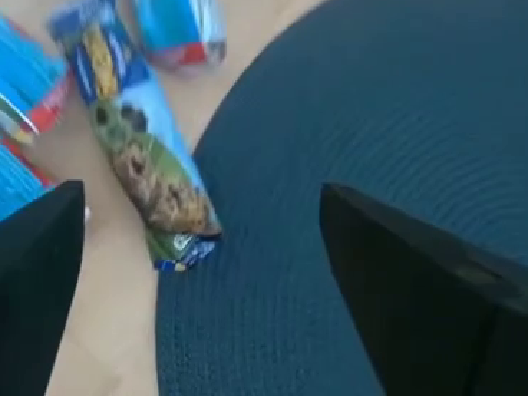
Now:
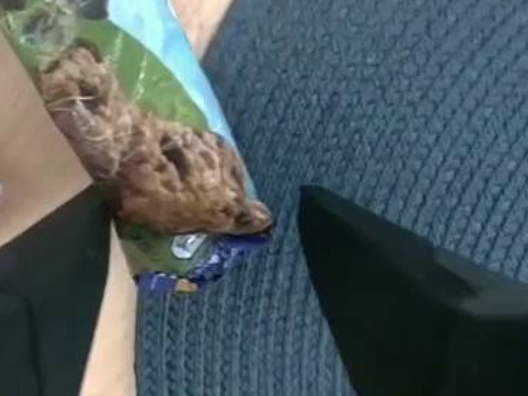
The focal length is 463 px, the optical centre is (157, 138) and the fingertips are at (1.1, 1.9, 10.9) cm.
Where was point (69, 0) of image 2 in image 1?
[129, 122]
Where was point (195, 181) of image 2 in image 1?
[184, 207]
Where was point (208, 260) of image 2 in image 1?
[192, 252]
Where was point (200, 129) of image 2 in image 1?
[187, 183]
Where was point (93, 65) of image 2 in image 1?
[139, 152]
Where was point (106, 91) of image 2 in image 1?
[144, 164]
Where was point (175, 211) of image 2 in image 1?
[175, 221]
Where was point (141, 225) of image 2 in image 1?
[158, 229]
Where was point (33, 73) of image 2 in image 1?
[109, 156]
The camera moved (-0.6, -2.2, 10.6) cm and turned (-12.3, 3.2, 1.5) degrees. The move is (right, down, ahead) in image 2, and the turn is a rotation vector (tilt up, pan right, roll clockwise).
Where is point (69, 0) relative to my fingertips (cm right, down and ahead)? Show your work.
Match in image 1: (129, 122)
Lens distortion: small, but there's too little parallax to triangulate reliably
Depth by eye ≈ 9.1 cm
Right of the camera = (x − centre x) × depth ÷ focal length = (69 − 157) × 9.1 ÷ 463 = -1.7 cm
Down from the camera = (y − centre y) × depth ÷ focal length = (0 − 138) × 9.1 ÷ 463 = -2.7 cm
Offset = (right, down, depth) − fingertips = (-1.7, -2.7, 9.1) − (1.1, 1.9, 10.9) = (-2.8, -4.6, -1.8) cm
Between the fingers? no
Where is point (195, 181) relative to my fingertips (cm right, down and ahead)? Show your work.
Match in image 1: (184, 207)
Lens distortion: small
With the camera's turn undone = (184, 207) rotated by (12.3, -3.2, -1.5) degrees = (158, 107)
Shift in y = 107 − 181 = -74 px
Pixels from centre = 107 − 138 = -31 px
Depth = (focal length × move down − pixels from centre × move ahead) ÷ shift = (463 × (-2.2) − (-31) × 10.6) ÷ (-74) = (-1018.6 − (-328.6)) ÷ (-74) = -690 ÷ (-74) = 9.3 cm
Right of the camera = (x − centre x) × depth ÷ focal length = (195 − 157) × 9.3 ÷ 463 = 0.8 cm
Down from the camera = (y − centre y) × depth ÷ focal length = (181 − 138) × 9.3 ÷ 463 = 0.9 cm
Offset = (right, down, depth) − fingertips = (0.8, 0.9, 9.3) − (1.1, 1.9, 10.9) = (-0.3, -1.0, -1.6) cm
Between the fingers? maybe
